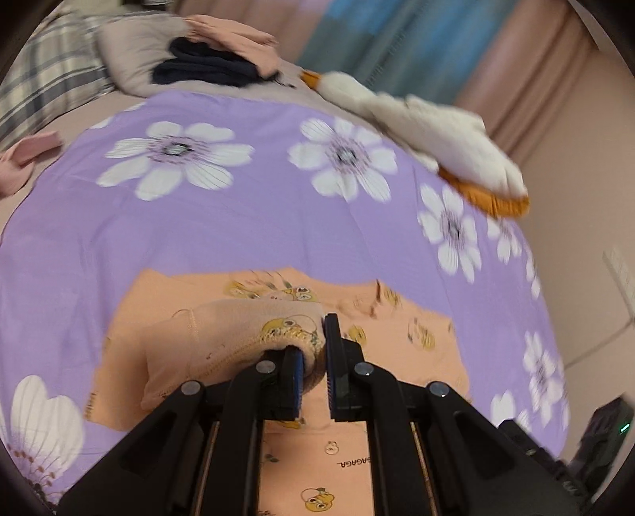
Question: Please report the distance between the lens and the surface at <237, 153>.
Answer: Approximately 37.0 cm

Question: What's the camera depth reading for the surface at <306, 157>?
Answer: Approximately 43.3 cm

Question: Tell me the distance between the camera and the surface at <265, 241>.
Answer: Approximately 27.8 cm

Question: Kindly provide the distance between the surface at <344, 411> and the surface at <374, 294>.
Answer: Approximately 22.8 cm

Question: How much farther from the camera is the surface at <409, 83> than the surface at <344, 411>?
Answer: Approximately 90.1 cm

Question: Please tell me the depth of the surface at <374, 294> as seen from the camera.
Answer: Approximately 28.4 cm

